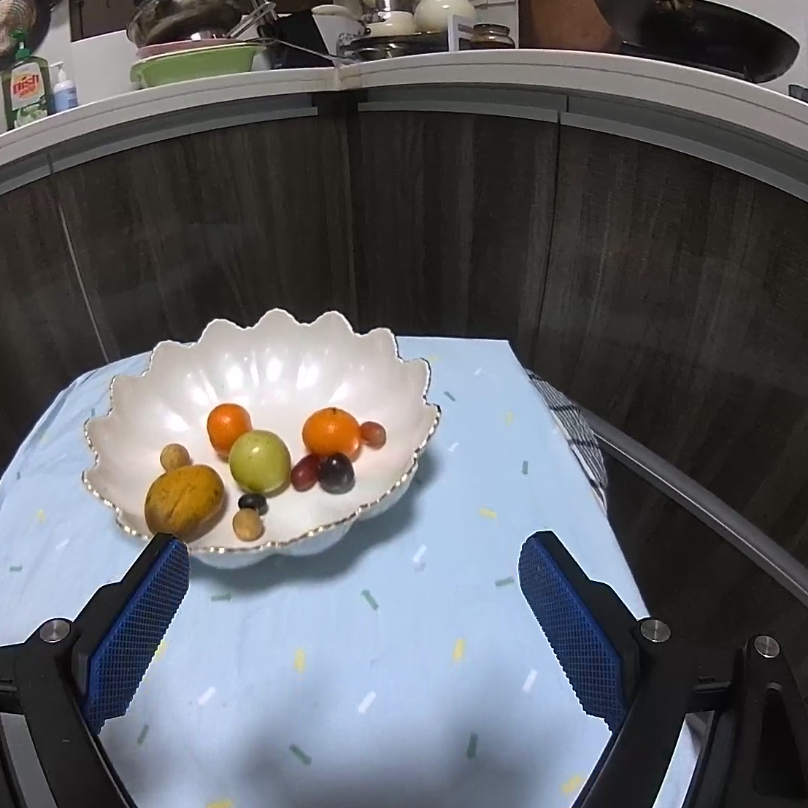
(1) Tell me the width of the orange at column 332, row 429 in the real world.
Solution: ~1.8 in.
(2) What's the camera depth reading for the light blue cloth?
Solution: ~8.7 in.
(3) Checking: how far is the white scalloped bowl from my camera right now?
Solution: ~17.4 in.
